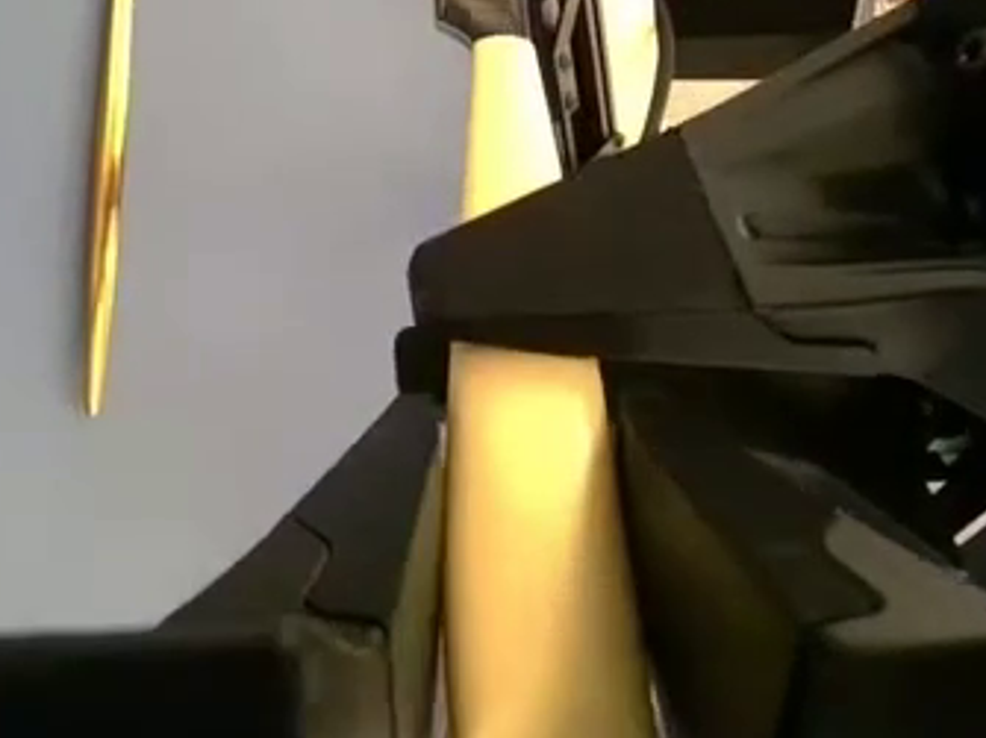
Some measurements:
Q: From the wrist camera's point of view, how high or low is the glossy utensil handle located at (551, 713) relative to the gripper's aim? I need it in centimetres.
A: Relative to where the jaws point in the wrist view, the glossy utensil handle located at (551, 713) is 0.7 centimeters down.
